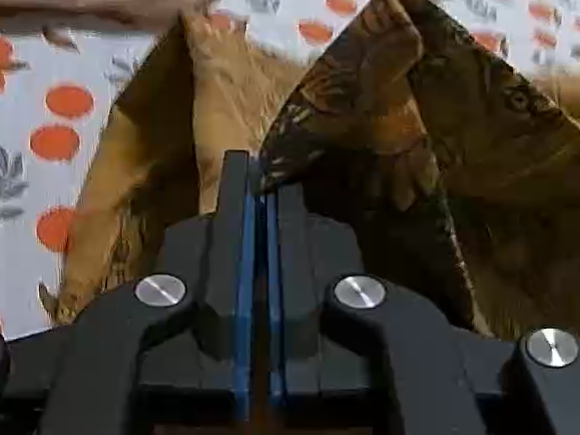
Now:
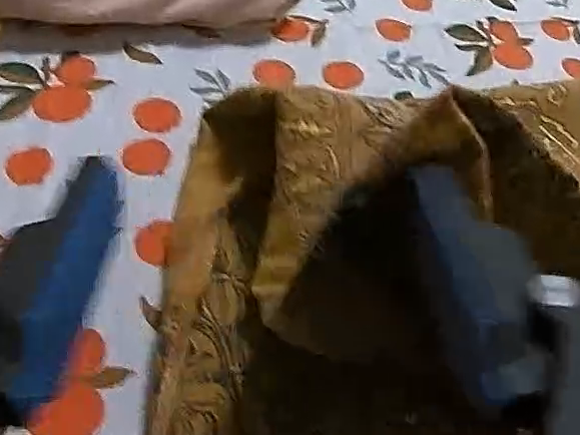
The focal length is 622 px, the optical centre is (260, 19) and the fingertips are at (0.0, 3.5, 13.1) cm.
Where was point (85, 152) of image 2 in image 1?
out of view
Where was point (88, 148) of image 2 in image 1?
out of view
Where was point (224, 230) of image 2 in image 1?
[127, 219]
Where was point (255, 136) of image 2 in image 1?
[170, 107]
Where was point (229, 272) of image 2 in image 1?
[130, 262]
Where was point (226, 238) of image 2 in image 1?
[129, 227]
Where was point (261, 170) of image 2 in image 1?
[174, 148]
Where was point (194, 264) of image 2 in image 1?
[94, 253]
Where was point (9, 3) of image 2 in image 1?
out of view
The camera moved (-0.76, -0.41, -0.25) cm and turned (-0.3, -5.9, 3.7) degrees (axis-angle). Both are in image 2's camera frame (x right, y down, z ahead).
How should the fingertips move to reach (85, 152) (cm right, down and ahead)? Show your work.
Match in image 1: out of view, so can't triangulate
Depth by eye ~ 24.5 cm
Right of the camera ~ -7.2 cm
Down from the camera ~ 5.5 cm
From the fingertips = (right, down, depth) - fingertips = (-7.2, 5.5, 24.5) - (0.0, 3.5, 13.1) = (-7.2, 2.0, 11.4) cm
If I closed now, would that point be between the fingertips? no
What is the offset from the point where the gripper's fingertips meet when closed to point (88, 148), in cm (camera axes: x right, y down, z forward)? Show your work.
Match in image 1: out of view, so can't triangulate
Depth by eye ~ 24.6 cm
Right of the camera ~ -7.1 cm
Down from the camera ~ 5.4 cm
From the fingertips = (right, down, depth) - fingertips = (-7.1, 5.4, 24.6) - (0.0, 3.5, 13.1) = (-7.1, 1.9, 11.5) cm
If I closed now, would that point be between the fingertips? no
